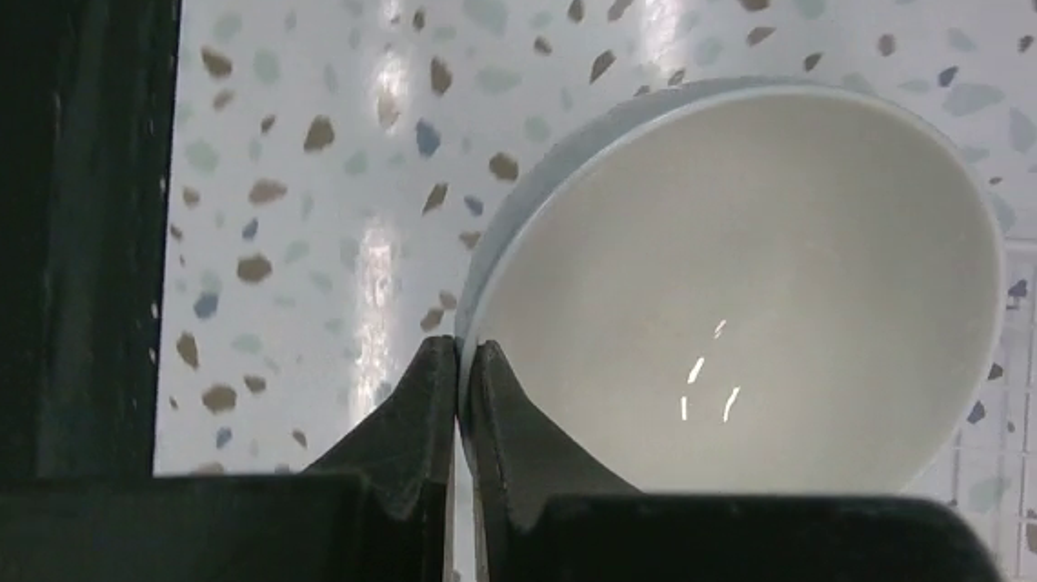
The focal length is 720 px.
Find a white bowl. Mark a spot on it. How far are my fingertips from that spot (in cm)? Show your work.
Where the fingertips would meet: pixel (464, 357), depth: about 14.9 cm
White bowl: pixel (741, 279), depth: about 16.7 cm
Forward = object depth - fingertip depth = 16.7 - 14.9 = 1.8 cm
Right of the fingertips: about 6.5 cm
Down from the fingertips: about -1.6 cm
Total distance = sqrt(forward^2 + right^2 + down^2) = sqrt(1.8^2 + 6.5^2 + (-1.6)^2) = 6.9 cm
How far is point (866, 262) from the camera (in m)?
0.159
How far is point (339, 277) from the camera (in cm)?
37.0
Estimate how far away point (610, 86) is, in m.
0.356
